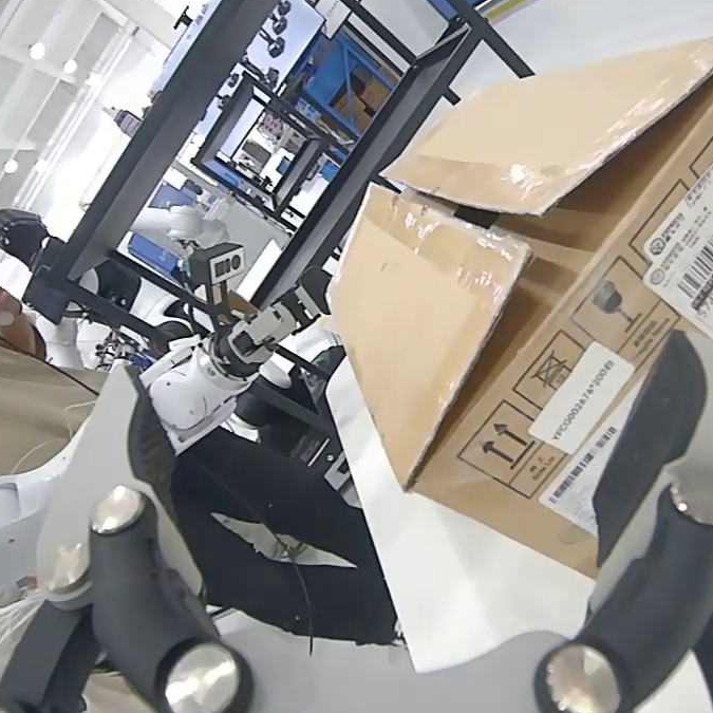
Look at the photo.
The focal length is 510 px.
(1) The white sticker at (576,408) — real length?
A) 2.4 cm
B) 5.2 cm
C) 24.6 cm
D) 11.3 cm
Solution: B
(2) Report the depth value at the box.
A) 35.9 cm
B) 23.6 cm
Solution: B
